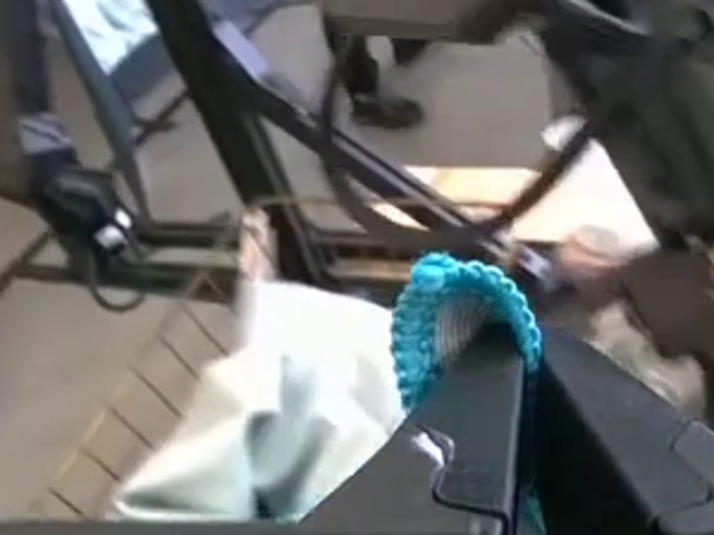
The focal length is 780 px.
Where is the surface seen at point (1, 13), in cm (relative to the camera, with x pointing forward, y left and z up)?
(68.8, 29.5, 21.4)

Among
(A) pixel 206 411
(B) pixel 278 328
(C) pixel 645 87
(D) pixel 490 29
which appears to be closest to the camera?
(D) pixel 490 29

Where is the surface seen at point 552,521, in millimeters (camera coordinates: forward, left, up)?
(91, -23, -30)

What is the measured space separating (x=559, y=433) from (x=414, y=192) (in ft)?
1.593

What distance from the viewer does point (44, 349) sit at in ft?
7.132

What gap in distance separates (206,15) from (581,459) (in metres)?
0.495

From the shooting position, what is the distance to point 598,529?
0.072 meters

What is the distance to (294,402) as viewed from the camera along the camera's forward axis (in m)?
0.405

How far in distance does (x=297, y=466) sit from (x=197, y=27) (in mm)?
300

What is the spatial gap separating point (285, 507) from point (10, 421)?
5.954 feet

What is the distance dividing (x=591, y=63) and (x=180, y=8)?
1.227 feet

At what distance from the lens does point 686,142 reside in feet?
0.621

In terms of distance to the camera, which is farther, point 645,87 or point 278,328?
point 278,328

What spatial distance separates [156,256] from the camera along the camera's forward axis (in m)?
0.783

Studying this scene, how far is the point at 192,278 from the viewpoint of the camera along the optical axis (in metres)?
0.729

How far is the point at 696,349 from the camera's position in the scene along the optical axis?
0.200 meters

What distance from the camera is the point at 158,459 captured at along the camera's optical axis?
0.385 meters

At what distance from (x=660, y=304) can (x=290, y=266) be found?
1.571ft

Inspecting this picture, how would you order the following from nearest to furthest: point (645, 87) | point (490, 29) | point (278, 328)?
point (490, 29) < point (645, 87) < point (278, 328)

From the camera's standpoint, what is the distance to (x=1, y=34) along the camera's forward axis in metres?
0.689

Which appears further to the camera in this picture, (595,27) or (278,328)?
(278,328)

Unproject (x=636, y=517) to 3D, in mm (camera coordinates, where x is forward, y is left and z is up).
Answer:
(61, -22, -20)
